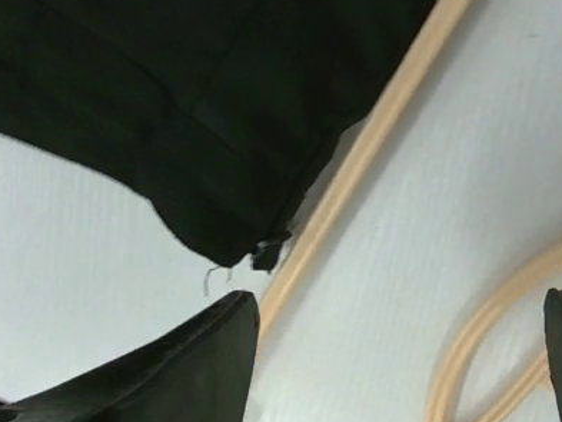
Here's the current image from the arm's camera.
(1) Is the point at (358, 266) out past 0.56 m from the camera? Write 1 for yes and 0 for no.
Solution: 0
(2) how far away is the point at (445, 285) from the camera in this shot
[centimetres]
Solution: 24.2 cm
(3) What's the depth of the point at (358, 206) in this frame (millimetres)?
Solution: 248 mm
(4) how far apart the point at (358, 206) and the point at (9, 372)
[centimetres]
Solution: 21.0 cm
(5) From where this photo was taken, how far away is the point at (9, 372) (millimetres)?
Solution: 345 mm
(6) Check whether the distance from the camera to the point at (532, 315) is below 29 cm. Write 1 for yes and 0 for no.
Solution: 1
